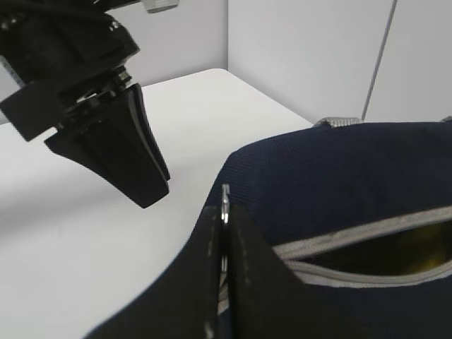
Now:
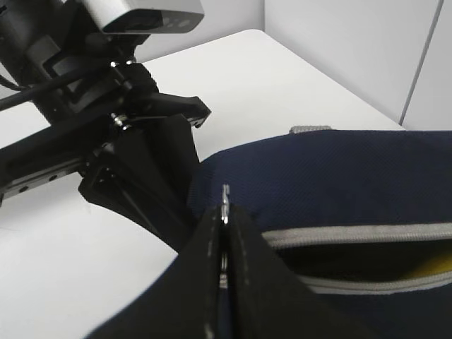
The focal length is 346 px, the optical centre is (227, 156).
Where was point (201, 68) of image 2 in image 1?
[170, 100]
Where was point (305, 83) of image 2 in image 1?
[268, 114]
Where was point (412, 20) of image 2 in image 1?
[360, 56]
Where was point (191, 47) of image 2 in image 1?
[158, 83]
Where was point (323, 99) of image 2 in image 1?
[286, 127]
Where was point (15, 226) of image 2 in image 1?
out of view
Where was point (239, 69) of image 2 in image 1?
[206, 102]
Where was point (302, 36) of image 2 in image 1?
[263, 74]
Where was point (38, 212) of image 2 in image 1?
[4, 237]
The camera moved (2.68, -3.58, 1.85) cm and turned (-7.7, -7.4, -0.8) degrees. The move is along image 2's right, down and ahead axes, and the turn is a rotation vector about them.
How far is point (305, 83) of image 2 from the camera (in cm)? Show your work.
Match in image 1: (268, 114)
Lens distortion: small
With the camera's turn undone = (268, 114) rotated by (7.7, 7.4, 0.8) degrees = (317, 65)
Shift in y = 65 − 83 = -18 px
Pixels from centre = 65 − 156 = -91 px
Depth = (focal length × move down − pixels from centre × move ahead) / shift = (346 × (-3.58) − (-91) × 1.85) / (-18) = (-1238.68 − (-168.35)) / (-18) = -1070.33 / (-18) = 59.5 cm
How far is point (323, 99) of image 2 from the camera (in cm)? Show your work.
Match in image 1: (286, 127)
Lens distortion: small
With the camera's turn undone = (286, 127) rotated by (7.7, 7.4, 0.8) degrees = (336, 79)
Shift in y = 79 − 99 = -20 px
Pixels from centre = 79 − 156 = -77 px
Depth = (focal length × move down − pixels from centre × move ahead) / shift = (346 × (-3.58) − (-77) × 1.85) / (-20) = (-1238.68 − (-142.45)) / (-20) = -1096.23 / (-20) = 54.8 cm
